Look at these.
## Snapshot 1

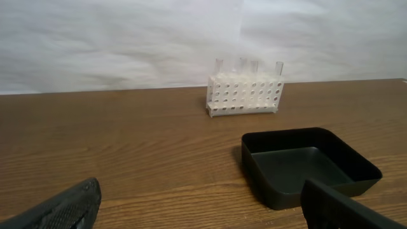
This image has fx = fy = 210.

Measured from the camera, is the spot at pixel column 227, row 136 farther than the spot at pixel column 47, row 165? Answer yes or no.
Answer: Yes.
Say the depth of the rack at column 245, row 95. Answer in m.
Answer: About 0.489 m.
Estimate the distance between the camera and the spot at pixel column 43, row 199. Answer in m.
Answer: It's 0.278 m away.
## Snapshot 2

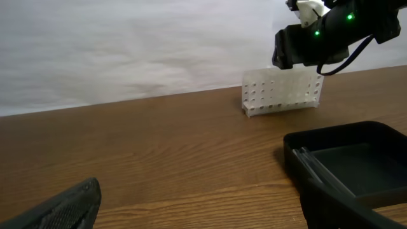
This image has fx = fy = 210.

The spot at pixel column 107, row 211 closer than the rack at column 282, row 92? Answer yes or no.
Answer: Yes.
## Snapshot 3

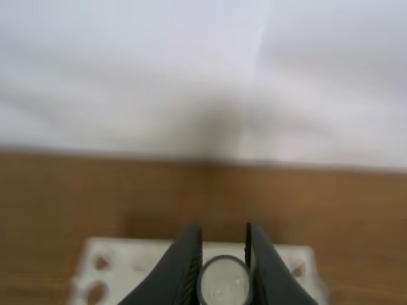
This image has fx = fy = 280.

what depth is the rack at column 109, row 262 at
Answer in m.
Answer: 0.212 m.
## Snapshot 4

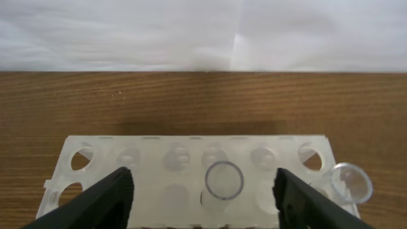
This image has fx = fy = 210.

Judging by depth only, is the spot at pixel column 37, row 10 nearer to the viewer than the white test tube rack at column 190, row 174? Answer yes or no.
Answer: No.
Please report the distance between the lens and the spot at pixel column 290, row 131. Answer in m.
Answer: Maybe 0.247 m.
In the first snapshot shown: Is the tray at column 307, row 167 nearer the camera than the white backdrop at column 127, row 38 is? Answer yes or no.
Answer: Yes.
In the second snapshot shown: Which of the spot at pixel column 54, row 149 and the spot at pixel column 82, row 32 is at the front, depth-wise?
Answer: The spot at pixel column 54, row 149 is closer.
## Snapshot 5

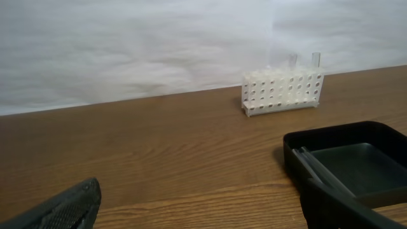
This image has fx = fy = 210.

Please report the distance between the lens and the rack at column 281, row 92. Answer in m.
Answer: I'd say 0.467 m.
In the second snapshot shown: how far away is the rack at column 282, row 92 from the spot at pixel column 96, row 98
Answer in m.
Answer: Looks like 0.510 m.
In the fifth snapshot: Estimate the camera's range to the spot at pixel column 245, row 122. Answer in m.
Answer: The spot at pixel column 245, row 122 sits about 0.463 m away.
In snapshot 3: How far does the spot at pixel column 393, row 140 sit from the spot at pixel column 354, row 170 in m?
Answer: Just about 0.061 m.
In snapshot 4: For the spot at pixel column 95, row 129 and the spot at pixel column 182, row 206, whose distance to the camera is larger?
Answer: It would be the spot at pixel column 95, row 129.
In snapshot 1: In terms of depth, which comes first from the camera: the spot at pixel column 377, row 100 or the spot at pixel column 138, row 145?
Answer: Pretty sure it's the spot at pixel column 138, row 145.
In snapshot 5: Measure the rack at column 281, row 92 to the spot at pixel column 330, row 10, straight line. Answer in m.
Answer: About 0.320 m.
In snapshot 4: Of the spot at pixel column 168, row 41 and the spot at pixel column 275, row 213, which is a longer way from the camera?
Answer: Farther: the spot at pixel column 168, row 41
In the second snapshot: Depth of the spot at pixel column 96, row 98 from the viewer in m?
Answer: Maybe 0.606 m.
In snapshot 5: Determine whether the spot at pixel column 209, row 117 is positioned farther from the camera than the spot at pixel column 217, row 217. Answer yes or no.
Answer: Yes.
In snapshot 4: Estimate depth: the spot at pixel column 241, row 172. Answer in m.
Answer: Close to 0.133 m.
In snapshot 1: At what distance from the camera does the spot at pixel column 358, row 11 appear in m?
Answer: It's about 0.648 m away.
